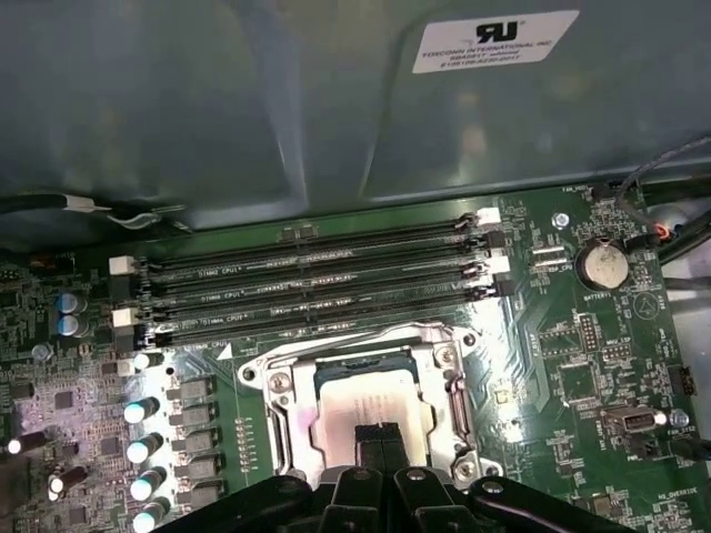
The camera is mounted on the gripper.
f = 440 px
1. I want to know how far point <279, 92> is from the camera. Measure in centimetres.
Around 10 centimetres.
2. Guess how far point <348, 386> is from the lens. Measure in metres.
Around 0.18 metres.
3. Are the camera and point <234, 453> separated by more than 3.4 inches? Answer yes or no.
Yes.
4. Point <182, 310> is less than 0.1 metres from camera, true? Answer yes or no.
No.
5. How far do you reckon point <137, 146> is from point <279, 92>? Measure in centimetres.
Around 4 centimetres.
